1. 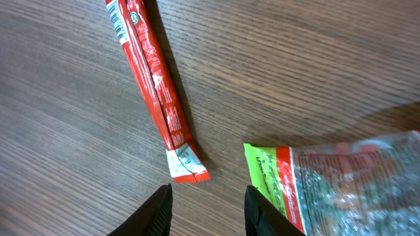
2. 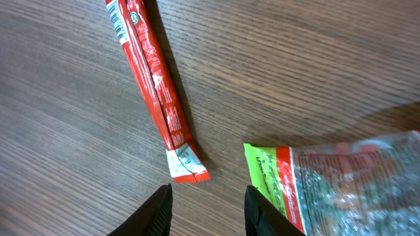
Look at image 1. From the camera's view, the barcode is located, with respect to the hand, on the left.
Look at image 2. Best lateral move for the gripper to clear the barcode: right.
